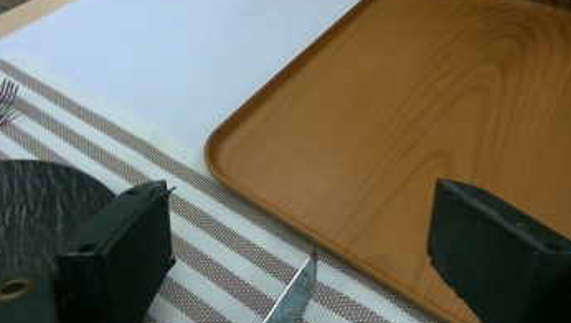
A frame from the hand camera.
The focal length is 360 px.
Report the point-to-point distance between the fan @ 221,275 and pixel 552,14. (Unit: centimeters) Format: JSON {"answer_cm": null}
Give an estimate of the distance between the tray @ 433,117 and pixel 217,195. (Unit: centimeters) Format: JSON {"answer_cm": 18.0}
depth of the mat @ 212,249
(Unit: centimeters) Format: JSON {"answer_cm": 22.0}
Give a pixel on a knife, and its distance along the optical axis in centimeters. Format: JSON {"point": [278, 315], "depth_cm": 19.4}
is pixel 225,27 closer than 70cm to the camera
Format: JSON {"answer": true}
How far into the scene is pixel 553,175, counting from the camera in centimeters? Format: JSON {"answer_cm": 25.5}
